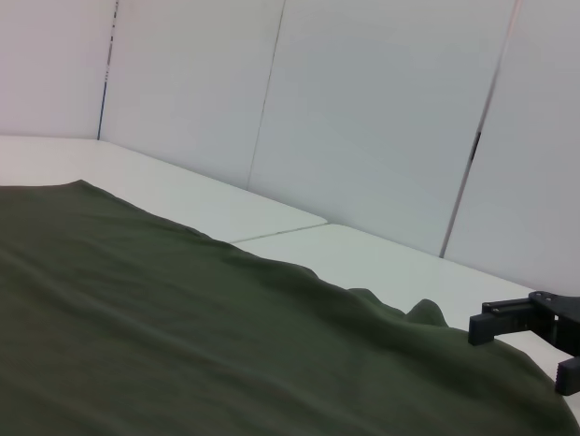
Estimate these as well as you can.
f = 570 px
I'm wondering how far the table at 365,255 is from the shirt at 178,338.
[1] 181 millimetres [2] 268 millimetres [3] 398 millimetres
[3] 398 millimetres

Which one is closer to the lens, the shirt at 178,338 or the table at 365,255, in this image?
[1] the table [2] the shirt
[2] the shirt

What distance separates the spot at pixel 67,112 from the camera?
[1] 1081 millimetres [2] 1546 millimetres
[1] 1081 millimetres

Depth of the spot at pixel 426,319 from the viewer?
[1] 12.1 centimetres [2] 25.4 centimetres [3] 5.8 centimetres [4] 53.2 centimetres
[4] 53.2 centimetres

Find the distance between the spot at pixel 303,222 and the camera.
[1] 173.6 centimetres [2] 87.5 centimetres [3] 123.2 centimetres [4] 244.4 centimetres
[2] 87.5 centimetres

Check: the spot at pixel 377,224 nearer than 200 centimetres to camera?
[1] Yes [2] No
[1] Yes

